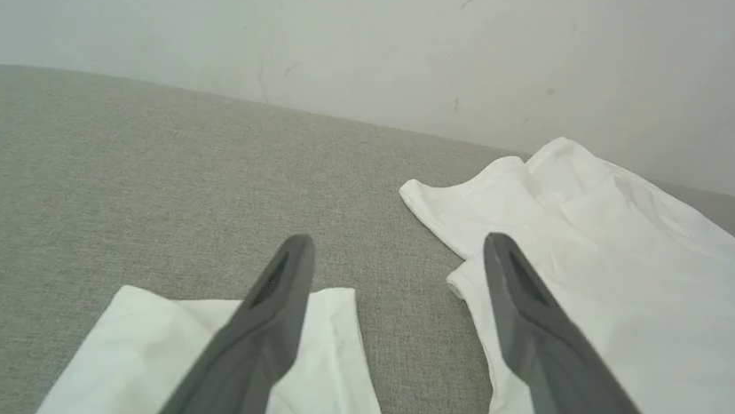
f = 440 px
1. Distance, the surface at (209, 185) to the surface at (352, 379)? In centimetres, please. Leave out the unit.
17.2
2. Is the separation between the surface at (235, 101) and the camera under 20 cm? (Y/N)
N.
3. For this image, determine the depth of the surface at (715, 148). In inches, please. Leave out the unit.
25.0
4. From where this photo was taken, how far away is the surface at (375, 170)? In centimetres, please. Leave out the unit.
36.4
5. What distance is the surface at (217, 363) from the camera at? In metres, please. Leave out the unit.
0.070
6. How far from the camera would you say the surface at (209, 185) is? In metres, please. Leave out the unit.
0.308
